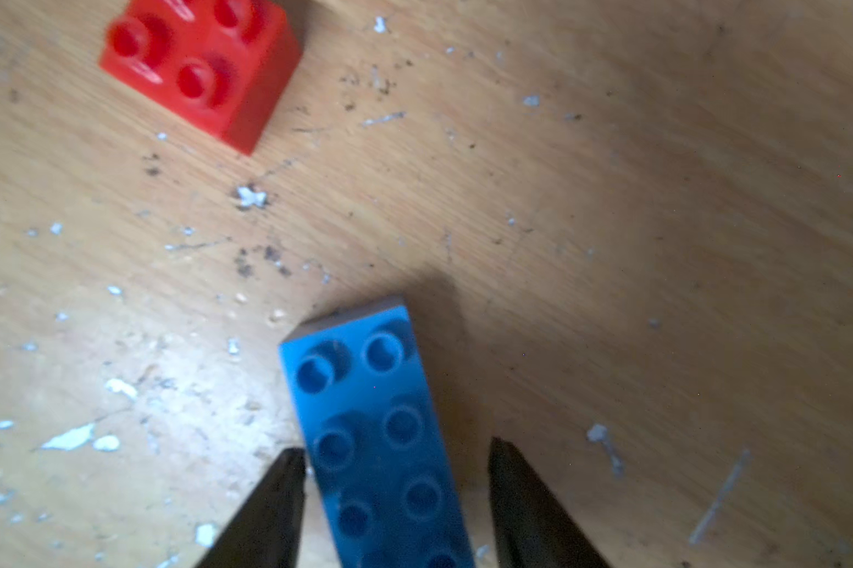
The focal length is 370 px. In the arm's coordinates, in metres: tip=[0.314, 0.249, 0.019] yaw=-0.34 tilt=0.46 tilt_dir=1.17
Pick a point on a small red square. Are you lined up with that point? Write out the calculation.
Small red square: at (203, 48)
Going straight down, the gripper lands at: (390, 466)
Error right in the image ≈ -0.044 m
Error up in the image ≈ 0.096 m
Image right, in the arm's axes = (cos(yaw), sin(yaw)) = (cos(-0.34), sin(-0.34)) = (0.943, -0.333)
Image up, in the arm's axes = (-sin(yaw), cos(yaw)) = (0.333, 0.943)
Move = error right * image right + error up * image up = -0.044 * (0.943, -0.333) + 0.096 * (0.333, 0.943) = (-0.010, 0.105) m
Goal = tip + move = (0.314, 0.249) + (-0.010, 0.105) = (0.304, 0.354) m
Length of the move = sqrt((-0.010)^2 + 0.105^2) = 0.105 m
Lined up (within 0.02 m)? 0.105 >= 0.02, so no
